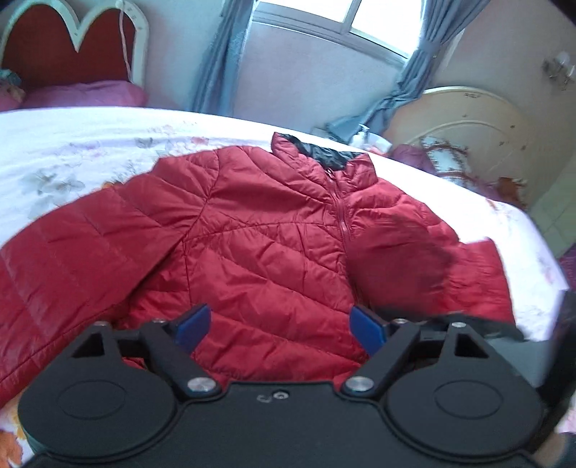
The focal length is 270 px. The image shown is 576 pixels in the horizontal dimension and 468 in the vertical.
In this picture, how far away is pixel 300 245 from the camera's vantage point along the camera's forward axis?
28.7 centimetres

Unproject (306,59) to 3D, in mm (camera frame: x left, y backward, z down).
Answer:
(-103, -1113, -945)

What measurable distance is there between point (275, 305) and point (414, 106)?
1.496 m

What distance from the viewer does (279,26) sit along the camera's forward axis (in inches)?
38.58

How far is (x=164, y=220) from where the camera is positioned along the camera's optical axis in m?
0.255

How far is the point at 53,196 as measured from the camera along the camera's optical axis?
25.3cm

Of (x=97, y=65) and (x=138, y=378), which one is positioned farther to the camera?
(x=97, y=65)

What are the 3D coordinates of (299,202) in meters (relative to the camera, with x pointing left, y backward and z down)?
(-0.017, -0.333, -0.060)

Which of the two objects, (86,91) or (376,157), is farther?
(86,91)

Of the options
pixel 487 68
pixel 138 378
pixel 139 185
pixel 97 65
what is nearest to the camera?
pixel 138 378

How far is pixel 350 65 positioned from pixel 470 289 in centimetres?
129.5

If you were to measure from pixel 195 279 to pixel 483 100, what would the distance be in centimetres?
187.4

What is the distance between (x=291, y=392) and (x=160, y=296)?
0.188m

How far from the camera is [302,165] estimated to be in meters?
0.392

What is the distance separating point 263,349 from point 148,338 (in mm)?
139

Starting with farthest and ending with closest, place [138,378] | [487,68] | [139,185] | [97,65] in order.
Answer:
[487,68], [97,65], [139,185], [138,378]

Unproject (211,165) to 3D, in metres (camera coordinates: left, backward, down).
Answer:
(0.093, -0.327, -0.108)

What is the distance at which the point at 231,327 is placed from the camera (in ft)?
0.697

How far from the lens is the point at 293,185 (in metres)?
0.349

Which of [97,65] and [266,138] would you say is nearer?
[266,138]

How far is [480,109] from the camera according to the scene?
122.0 cm

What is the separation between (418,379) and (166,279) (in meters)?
0.214

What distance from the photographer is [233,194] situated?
0.301m
